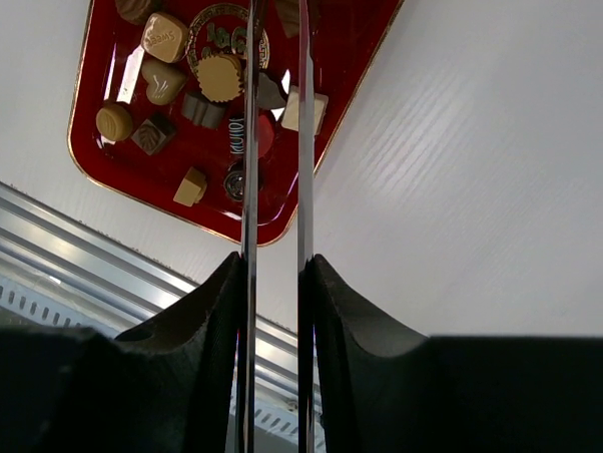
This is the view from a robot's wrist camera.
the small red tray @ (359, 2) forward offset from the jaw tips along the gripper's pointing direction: 16.2 cm
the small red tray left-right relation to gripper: right
